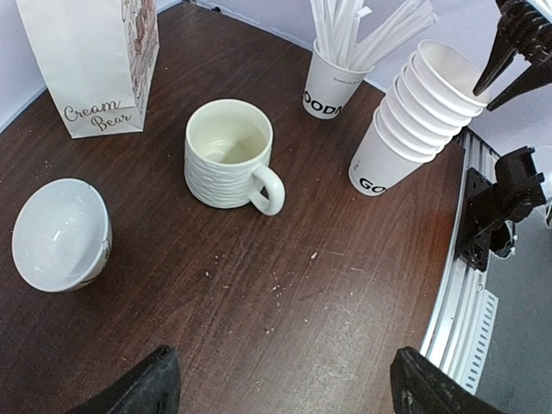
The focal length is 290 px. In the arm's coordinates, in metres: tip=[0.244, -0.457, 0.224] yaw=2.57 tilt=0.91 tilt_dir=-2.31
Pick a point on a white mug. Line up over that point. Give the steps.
White mug: pixel (228, 133)
Spot straight below the gripper: (243, 355)
Error right in the picture ≈ -0.038 m
Error up in the picture ≈ 0.254 m
Picture right, in the arm's axes = (cos(yaw), sin(yaw)) = (cos(2.57), sin(2.57)) = (-0.841, 0.541)
Picture up, in the arm's axes = (-sin(yaw), cos(yaw)) = (-0.541, -0.841)
Move = error right · picture right + error up · picture up = -0.038 · (-0.841, 0.541) + 0.254 · (-0.541, -0.841) = (-0.105, -0.234) m
New position = tip + move = (0.244, -0.457) + (-0.105, -0.234) = (0.139, -0.691) m
Length of the move = √((-0.105)² + (-0.234)²) = 0.256 m
Already lined up (within 0.02 m)? 0.256 ≥ 0.02, so no
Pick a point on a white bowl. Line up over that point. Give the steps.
White bowl: pixel (62, 230)
Spot straight below the gripper: (243, 355)
Error right in the picture ≈ -0.219 m
Error up in the picture ≈ 0.106 m
Picture right, in the arm's axes = (cos(yaw), sin(yaw)) = (cos(2.57), sin(2.57)) = (-0.841, 0.541)
Picture up, in the arm's axes = (-sin(yaw), cos(yaw)) = (-0.541, -0.841)
Move = error right · picture right + error up · picture up = -0.219 · (-0.841, 0.541) + 0.106 · (-0.541, -0.841) = (0.127, -0.208) m
New position = tip + move = (0.244, -0.457) + (0.127, -0.208) = (0.371, -0.665) m
Length of the move = √(0.127² + (-0.208)²) = 0.244 m
Already lined up (within 0.02 m)? 0.244 ≥ 0.02, so no
